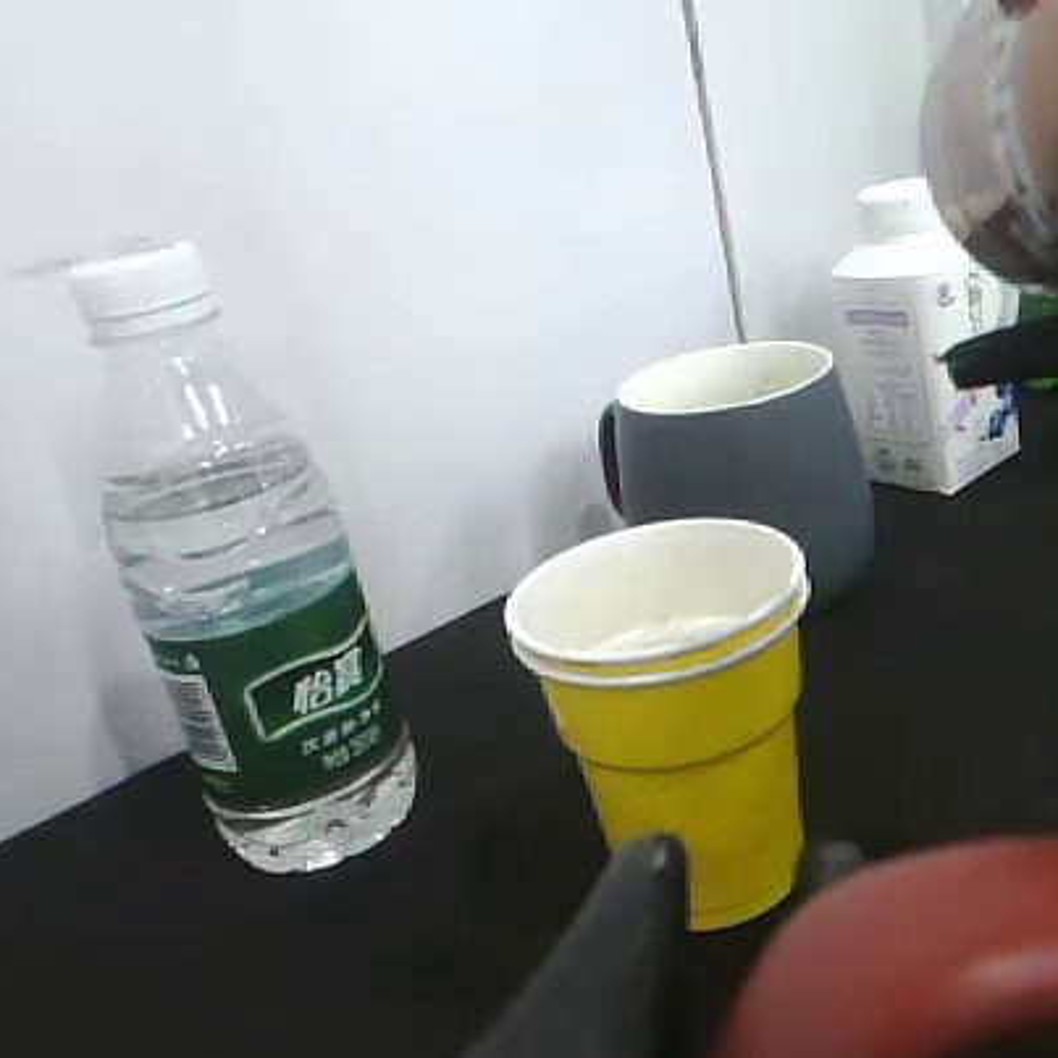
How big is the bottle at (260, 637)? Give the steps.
Real size ≈ 17.2 cm
Opposite edges: (131, 252), (335, 862)
Size in pixels = sqrt((335 - 131)^2 + (862 - 252)^2) = 643 px
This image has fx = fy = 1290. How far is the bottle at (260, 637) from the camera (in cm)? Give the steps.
Depth = focal length * real size / size in pixels = 1290 * 17.2 / 643 = 34.5 cm
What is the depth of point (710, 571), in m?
0.334
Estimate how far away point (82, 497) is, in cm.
41.3
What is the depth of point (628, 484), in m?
0.467
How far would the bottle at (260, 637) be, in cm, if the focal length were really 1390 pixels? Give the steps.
Depth = focal length * real size / size in pixels = 1390 * 17.2 / 643 = 37.2 cm
